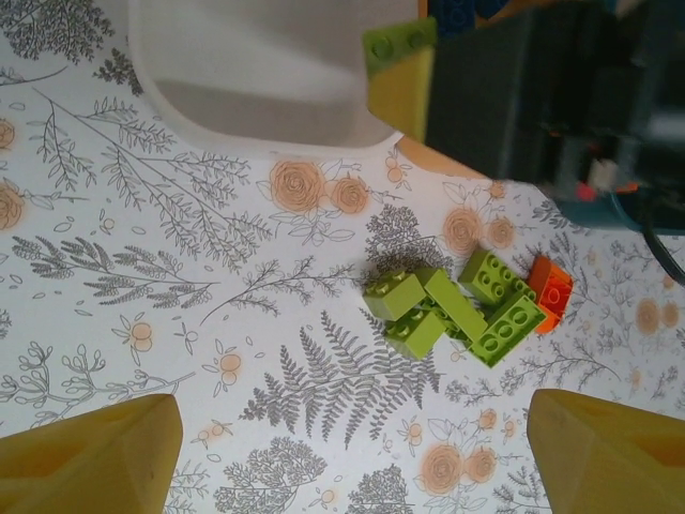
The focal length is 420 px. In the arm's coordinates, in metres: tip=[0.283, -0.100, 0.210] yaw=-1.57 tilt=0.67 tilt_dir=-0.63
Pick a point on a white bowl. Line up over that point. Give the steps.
White bowl: pixel (248, 77)
Going straight down, the gripper lands at: (226, 332)
Gap right in the picture ≈ 0.013 m
Gap up in the picture ≈ 0.171 m
Picture right, in the arm's axes = (cos(yaw), sin(yaw)) = (cos(-1.57), sin(-1.57)) = (0.001, -1.000)
Picture up, in the arm's axes = (-sin(yaw), cos(yaw)) = (1.000, 0.001)
Move = gap right × picture right + gap up × picture up = 0.013 × (0.001, -1.000) + 0.171 × (1.000, 0.001) = (0.171, -0.013) m
New position = tip + move = (0.283, -0.100) + (0.171, -0.013) = (0.454, -0.113) m
Distance to move = √(0.171² + (-0.013)²) = 0.171 m
Lined up already (within 0.02 m)? 0.171 ≥ 0.02, so no
